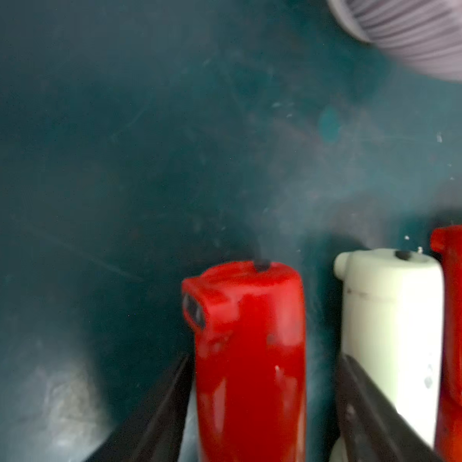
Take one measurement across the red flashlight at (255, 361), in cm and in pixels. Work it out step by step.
Real size ≈ 3.2 cm
Endpoints: (195, 364), (305, 360)
Size in the image = sqrt((305 - 195)^2 + (364 - 360)^2) = 110 px
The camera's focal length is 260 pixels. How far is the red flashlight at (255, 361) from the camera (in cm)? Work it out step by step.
Depth = focal length * real size / size in the image = 260 * 3.2 / 110 = 7.6 cm
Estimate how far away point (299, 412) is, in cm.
7.7
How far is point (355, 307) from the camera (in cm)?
10.4
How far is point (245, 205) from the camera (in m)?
0.10
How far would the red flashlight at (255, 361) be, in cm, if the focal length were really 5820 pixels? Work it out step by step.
Depth = focal length * real size / size in the image = 5820 * 3.2 / 110 = 169.3 cm
